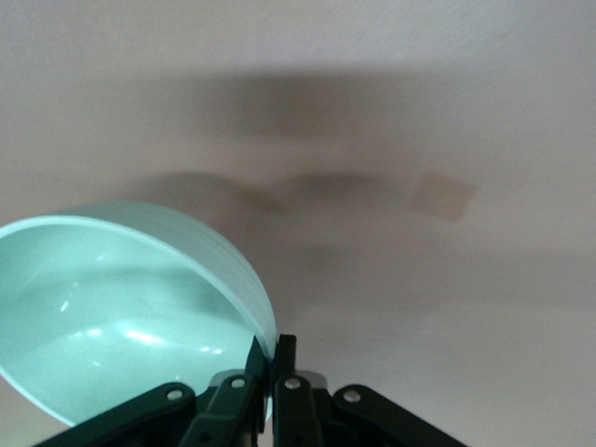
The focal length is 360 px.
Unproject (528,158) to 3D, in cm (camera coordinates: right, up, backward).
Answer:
(11.8, 3.4, -18.5)

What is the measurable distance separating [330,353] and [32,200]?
0.234 m

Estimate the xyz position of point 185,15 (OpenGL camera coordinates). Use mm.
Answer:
(-58, 106, -180)

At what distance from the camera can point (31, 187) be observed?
0.787 feet

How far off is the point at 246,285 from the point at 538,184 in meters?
0.162

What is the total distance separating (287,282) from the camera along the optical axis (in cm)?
24.2

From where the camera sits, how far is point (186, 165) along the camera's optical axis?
21.6cm

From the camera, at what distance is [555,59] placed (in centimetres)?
16.5

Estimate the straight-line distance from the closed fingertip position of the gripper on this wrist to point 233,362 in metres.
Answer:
0.047

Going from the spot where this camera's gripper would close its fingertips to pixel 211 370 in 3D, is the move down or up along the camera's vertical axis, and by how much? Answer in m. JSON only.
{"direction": "down", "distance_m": 0.021}

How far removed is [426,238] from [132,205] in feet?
0.519

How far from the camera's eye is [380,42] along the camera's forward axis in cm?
17.3

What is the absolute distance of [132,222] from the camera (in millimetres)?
125

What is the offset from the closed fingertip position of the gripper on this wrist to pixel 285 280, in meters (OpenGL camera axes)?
(0.001, 0.022, -0.077)

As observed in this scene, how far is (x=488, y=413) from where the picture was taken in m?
0.266

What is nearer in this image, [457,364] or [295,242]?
[295,242]

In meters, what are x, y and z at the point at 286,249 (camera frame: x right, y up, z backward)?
(-0.009, -0.015, -0.231)

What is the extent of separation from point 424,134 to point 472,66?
0.038 meters

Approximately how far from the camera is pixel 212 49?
0.185 meters

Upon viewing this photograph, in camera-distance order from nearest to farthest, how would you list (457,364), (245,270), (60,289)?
(245,270), (60,289), (457,364)

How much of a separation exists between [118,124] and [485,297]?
9.71 inches

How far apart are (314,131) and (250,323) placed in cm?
11.0

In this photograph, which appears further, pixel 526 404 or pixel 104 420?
pixel 526 404

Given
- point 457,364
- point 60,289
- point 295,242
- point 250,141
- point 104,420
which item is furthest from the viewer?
point 457,364

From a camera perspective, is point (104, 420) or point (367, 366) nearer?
point (104, 420)

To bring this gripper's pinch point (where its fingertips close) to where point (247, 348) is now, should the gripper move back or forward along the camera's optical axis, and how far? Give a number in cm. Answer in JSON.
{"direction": "forward", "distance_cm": 3.4}

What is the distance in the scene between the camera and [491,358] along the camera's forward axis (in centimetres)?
24.4
